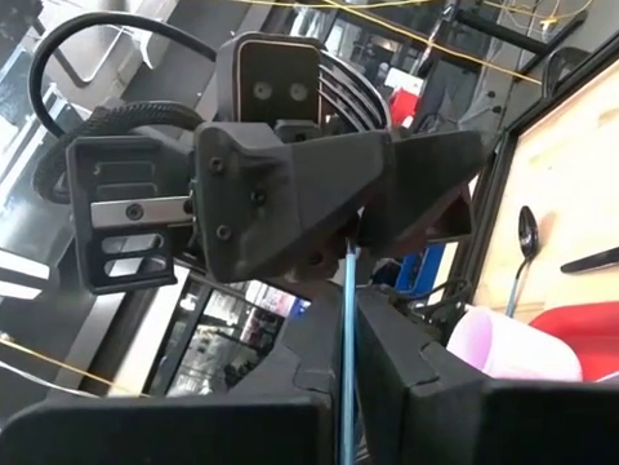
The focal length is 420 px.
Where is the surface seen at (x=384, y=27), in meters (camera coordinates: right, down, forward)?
(0.590, -1.604, 3.269)

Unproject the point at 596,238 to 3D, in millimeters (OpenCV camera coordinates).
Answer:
(288, 6, 420)

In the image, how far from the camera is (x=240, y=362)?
340.2cm

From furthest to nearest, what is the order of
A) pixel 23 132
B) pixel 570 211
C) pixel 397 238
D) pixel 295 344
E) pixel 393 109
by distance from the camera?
pixel 393 109
pixel 23 132
pixel 570 211
pixel 397 238
pixel 295 344

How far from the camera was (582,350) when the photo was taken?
0.374 meters

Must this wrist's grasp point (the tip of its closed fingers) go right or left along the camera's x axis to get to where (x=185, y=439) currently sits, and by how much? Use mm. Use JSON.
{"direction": "left", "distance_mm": 19}

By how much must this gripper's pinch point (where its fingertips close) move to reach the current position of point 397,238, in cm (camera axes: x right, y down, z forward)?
(2.5, -1.6, 4.9)

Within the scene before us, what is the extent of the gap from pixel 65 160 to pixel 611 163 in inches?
19.93

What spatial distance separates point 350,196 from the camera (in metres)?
0.116

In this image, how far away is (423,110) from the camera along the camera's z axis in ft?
8.507

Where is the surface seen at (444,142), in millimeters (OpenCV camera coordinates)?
(41, -27, 127)

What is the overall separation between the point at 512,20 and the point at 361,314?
4.047 meters

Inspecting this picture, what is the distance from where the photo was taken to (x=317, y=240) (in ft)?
0.444

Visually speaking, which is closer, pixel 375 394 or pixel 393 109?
pixel 375 394

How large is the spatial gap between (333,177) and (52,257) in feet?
11.099

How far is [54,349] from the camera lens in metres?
3.176

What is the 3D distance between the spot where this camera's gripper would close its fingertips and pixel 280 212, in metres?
0.043

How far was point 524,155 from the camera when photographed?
0.661 meters

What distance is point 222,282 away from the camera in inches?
6.09

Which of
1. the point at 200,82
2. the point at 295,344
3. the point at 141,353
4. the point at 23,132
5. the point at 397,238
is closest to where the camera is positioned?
the point at 295,344

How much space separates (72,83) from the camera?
305.6 centimetres

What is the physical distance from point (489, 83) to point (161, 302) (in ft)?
10.759

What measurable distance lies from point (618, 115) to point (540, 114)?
7.40 inches

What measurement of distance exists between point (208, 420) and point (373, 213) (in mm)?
139

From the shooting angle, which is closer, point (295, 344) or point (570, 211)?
point (295, 344)

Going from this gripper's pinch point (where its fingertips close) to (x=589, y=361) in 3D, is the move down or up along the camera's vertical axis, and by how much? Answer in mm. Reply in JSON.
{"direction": "down", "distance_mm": 92}

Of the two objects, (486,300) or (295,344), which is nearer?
(295,344)
